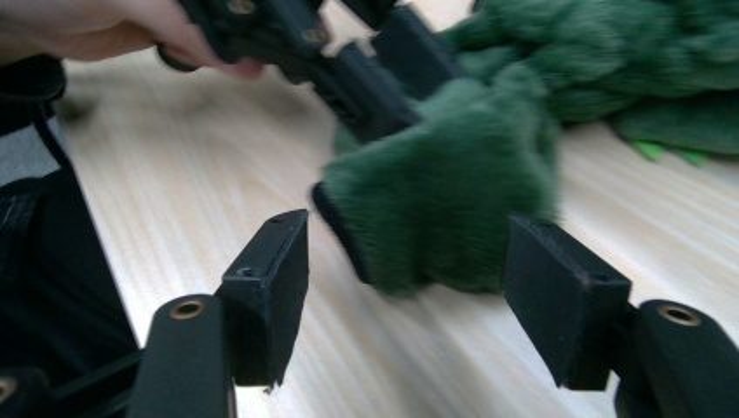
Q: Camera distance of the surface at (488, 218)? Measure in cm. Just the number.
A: 12.2
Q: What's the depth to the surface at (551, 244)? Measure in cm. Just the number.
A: 7.7
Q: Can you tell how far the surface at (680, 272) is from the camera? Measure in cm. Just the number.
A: 13.9
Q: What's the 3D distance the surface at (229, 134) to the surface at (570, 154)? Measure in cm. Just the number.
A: 17.5
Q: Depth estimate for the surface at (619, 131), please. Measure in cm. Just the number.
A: 17.8
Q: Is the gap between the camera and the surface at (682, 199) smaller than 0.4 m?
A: Yes
